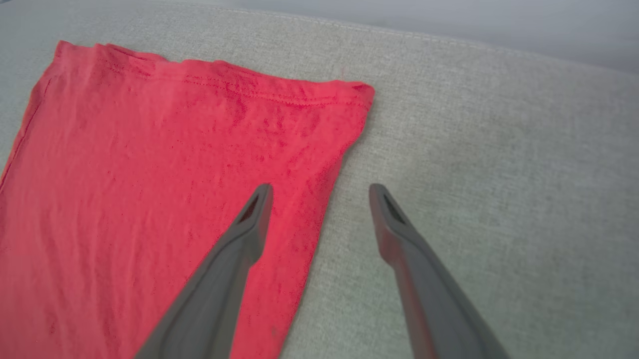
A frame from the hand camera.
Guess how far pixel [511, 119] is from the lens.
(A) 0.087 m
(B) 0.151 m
(B) 0.151 m
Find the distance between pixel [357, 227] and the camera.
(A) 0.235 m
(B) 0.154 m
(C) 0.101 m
(B) 0.154 m
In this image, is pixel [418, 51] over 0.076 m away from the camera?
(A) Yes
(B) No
(A) Yes
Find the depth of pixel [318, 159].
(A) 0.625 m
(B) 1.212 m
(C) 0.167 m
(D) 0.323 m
(C) 0.167 m
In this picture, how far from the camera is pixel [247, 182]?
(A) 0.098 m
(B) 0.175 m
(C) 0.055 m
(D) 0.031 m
(B) 0.175 m
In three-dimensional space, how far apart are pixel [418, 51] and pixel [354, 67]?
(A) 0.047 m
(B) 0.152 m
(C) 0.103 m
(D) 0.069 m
(A) 0.047 m
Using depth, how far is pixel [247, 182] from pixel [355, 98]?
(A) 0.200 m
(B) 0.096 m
(B) 0.096 m
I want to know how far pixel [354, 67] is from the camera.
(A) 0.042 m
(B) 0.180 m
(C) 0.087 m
(B) 0.180 m
